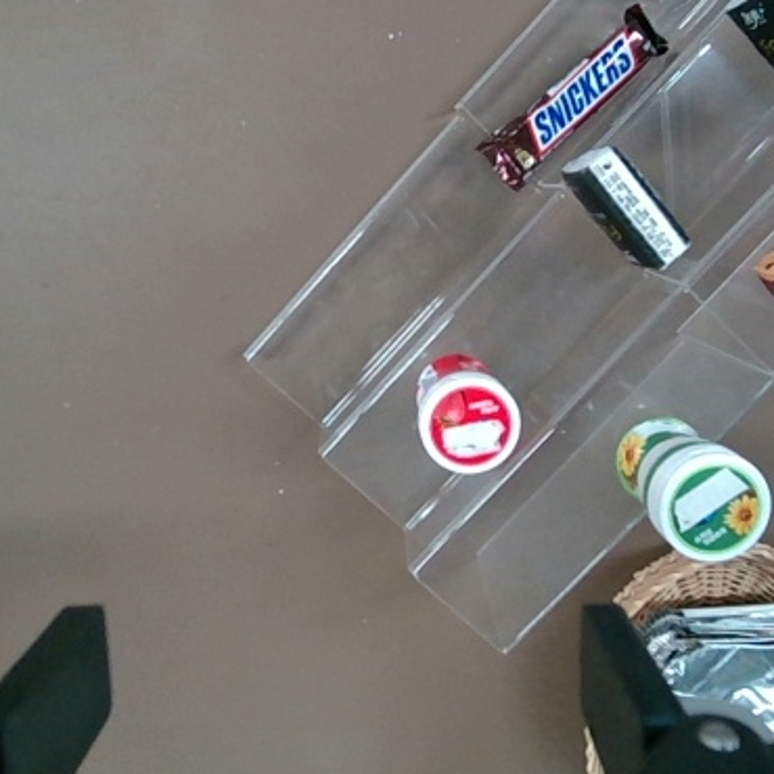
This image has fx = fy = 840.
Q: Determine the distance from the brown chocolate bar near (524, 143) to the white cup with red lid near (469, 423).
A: 7.7 in
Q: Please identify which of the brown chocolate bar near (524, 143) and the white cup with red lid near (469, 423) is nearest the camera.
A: the white cup with red lid
